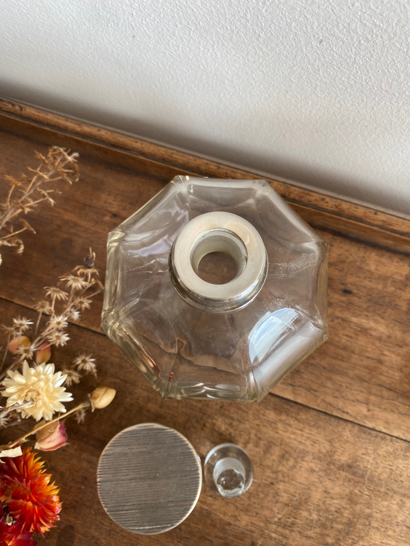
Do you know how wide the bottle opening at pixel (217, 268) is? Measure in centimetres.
2.1 centimetres.
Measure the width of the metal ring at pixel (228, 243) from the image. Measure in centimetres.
4.0 centimetres.
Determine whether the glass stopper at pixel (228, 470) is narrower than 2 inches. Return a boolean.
True
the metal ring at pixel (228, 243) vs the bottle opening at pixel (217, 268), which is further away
The bottle opening.
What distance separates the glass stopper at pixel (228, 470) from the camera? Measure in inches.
11.1 inches.
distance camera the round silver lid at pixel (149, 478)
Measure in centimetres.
27.3 centimetres.
